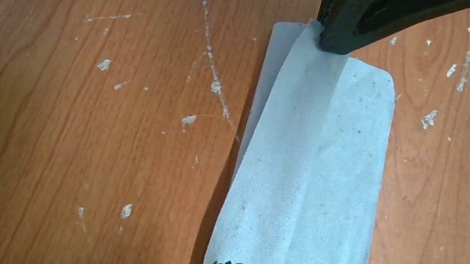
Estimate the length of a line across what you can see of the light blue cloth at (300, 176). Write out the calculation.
True size: about 6.8 cm
Edge pixels: (238, 158), (377, 199)
Size in the image = sqrt((377 - 238)^2 + (199 - 158)^2) = 145 px
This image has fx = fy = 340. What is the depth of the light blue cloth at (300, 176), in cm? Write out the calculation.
Depth = focal length * true size / size in the image = 340 * 6.8 / 145 = 15.9 cm
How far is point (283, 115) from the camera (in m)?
0.156
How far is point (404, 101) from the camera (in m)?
0.172
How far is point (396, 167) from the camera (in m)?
0.162
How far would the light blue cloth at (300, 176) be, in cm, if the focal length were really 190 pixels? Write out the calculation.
Depth = focal length * true size / size in the image = 190 * 6.8 / 145 = 8.9 cm
